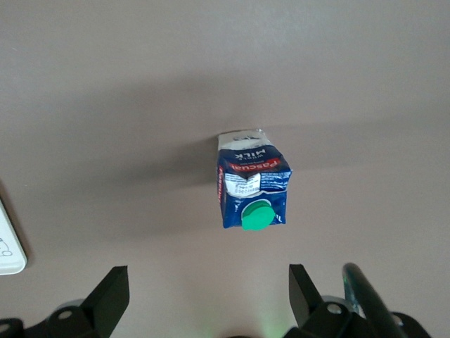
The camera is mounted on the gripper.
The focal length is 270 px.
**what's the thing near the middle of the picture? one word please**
carton

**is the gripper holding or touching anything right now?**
no, nothing

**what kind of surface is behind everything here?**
it's a plain, pale grey surface with some soft shadows on it.

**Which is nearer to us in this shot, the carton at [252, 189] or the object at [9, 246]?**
carton

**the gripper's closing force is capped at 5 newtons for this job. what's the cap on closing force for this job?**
the closing force is capped at 5 newtons.

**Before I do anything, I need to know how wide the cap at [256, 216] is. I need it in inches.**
1.3

